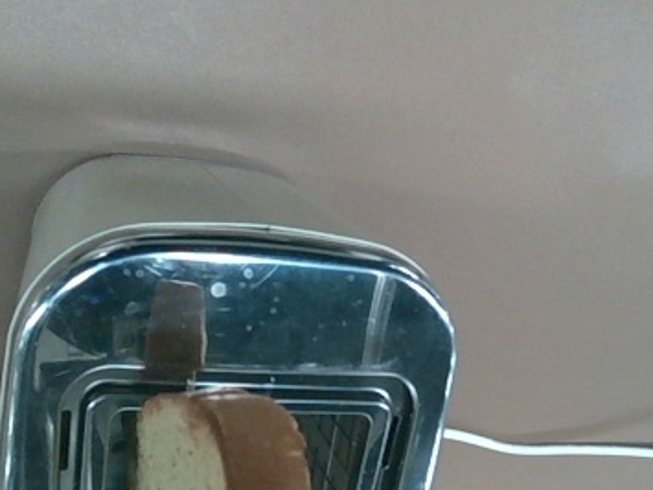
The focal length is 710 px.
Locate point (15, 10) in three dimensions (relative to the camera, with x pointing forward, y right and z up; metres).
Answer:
(0.342, -0.146, 0.110)

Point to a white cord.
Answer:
(641,452)

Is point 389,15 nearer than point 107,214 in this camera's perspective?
No

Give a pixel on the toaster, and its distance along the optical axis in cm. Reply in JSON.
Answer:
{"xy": [405, 406], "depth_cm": 24.9}

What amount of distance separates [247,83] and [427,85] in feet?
0.346

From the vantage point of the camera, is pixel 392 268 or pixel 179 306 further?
pixel 392 268

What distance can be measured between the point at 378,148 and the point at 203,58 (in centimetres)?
11.0

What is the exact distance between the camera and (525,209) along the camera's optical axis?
0.462 metres

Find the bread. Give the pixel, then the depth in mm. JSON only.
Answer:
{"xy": [216, 487], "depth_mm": 150}

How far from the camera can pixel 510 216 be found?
1.509 feet

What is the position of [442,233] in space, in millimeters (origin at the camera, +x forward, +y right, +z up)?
(447, 72, 7)

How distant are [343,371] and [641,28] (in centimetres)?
33.8

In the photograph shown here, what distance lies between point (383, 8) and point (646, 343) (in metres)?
0.315

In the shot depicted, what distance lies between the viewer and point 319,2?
38.8 cm

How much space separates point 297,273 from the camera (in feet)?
0.741

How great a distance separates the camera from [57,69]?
0.354 metres

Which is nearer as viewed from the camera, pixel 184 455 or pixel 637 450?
pixel 184 455

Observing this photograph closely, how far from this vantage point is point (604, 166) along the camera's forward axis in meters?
0.474

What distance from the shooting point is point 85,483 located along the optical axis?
0.715ft

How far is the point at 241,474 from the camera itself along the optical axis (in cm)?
14.6
